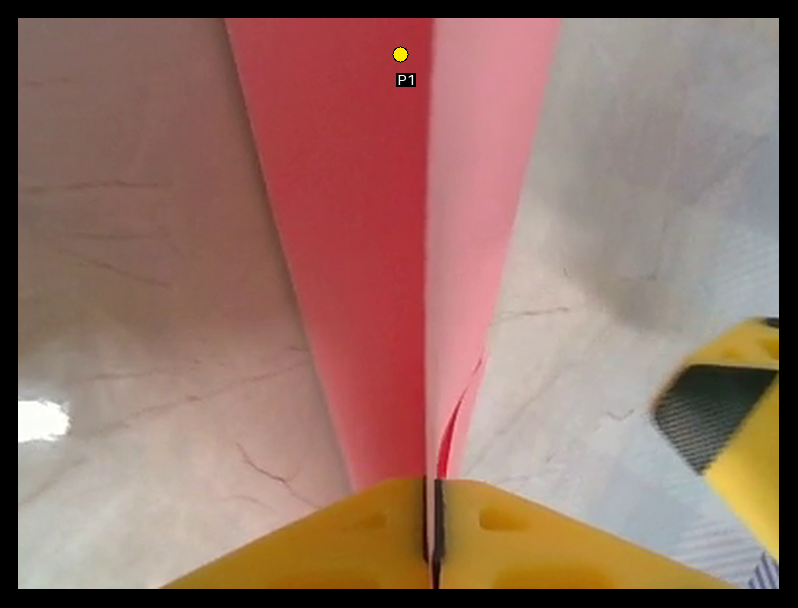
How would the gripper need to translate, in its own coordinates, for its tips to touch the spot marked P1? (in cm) 0.4 left, 4.8 up and 3.7 forward
